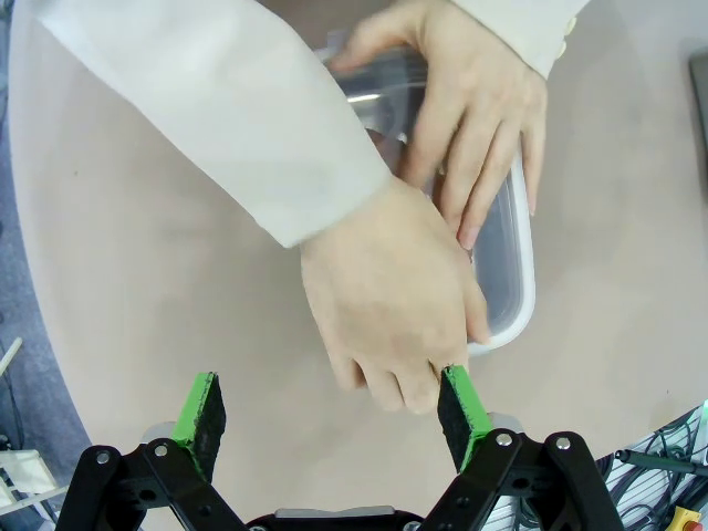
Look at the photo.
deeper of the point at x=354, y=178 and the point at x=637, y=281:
the point at x=637, y=281
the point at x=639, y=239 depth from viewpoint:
29.8 cm
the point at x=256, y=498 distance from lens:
32.8 cm
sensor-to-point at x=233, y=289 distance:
28.9 cm
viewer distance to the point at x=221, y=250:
28.3 cm
